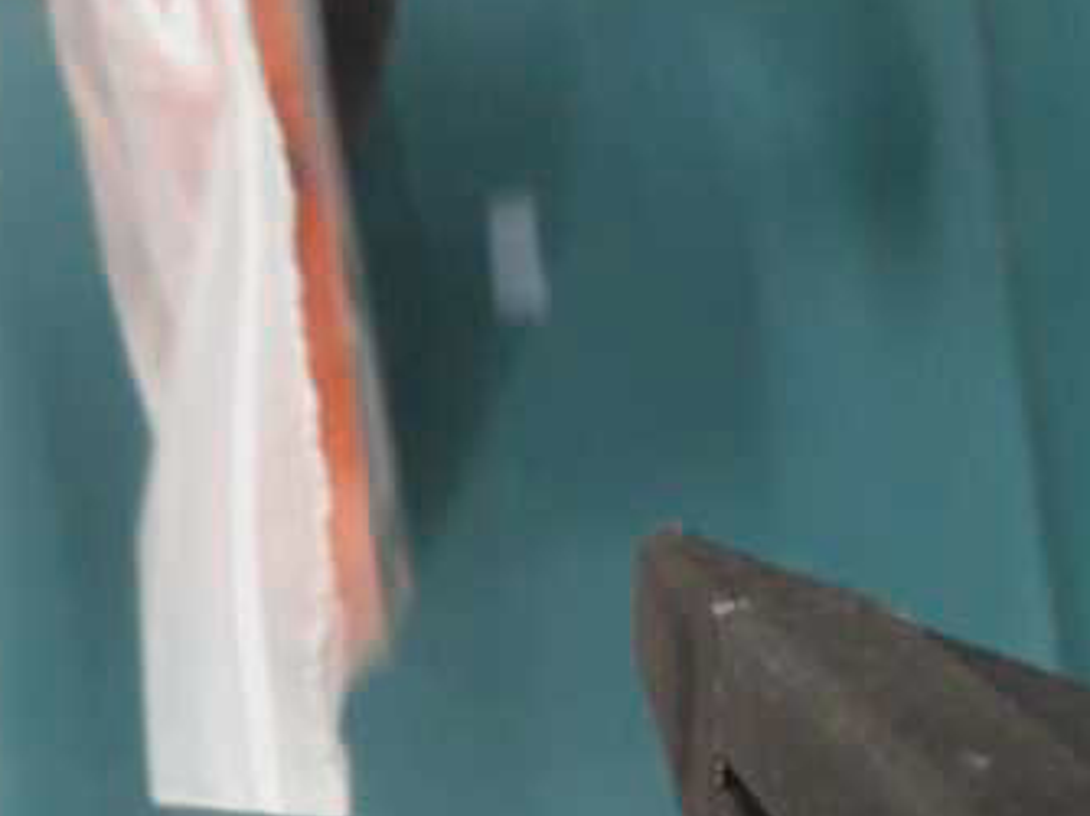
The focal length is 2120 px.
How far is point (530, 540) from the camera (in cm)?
37.0
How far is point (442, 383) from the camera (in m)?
0.371
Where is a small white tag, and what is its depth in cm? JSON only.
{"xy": [517, 223], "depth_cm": 37.0}
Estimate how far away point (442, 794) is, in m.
0.370
